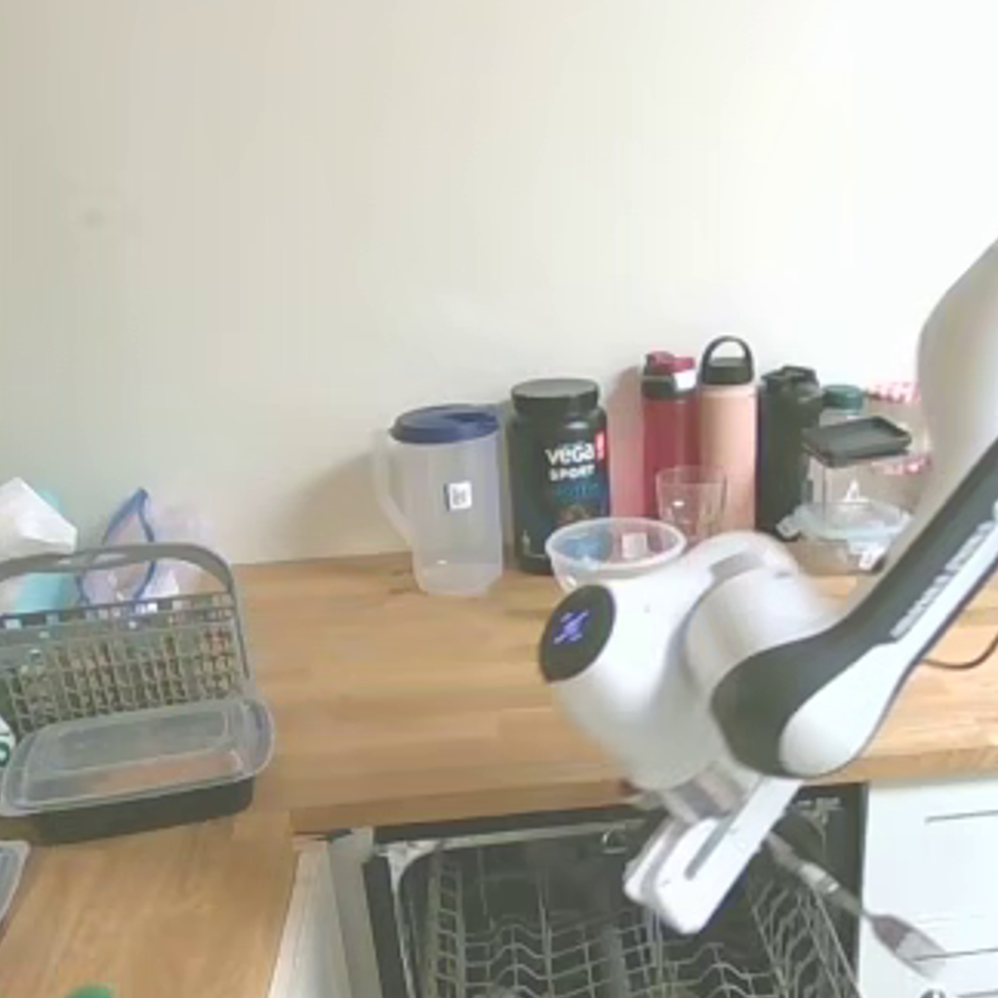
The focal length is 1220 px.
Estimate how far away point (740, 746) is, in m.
0.706
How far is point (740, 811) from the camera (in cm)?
88.8
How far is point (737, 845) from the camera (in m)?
0.894
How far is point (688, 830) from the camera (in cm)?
85.9
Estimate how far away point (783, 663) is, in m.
0.702
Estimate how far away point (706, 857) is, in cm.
87.7
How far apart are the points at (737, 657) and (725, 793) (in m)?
0.146
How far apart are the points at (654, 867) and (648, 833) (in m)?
0.024
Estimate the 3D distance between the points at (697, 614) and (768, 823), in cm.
22.2
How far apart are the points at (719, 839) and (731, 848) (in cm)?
1.7
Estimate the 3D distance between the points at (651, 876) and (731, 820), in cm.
7.7
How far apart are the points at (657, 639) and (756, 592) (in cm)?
6.8
